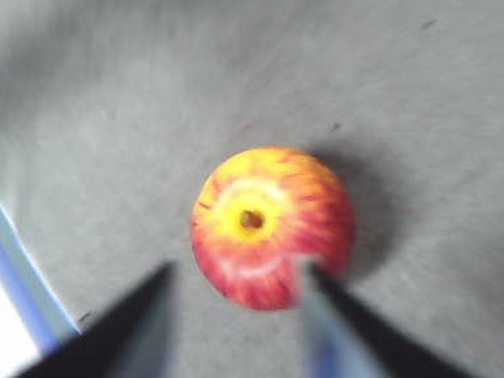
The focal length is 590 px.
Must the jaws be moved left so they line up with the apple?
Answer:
no
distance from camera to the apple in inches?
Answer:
9.7 inches
